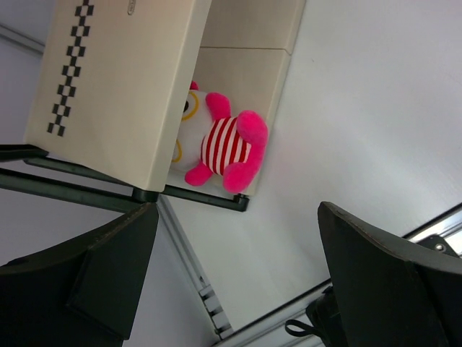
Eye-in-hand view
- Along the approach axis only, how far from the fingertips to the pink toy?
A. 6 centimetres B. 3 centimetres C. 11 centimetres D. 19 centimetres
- D. 19 centimetres
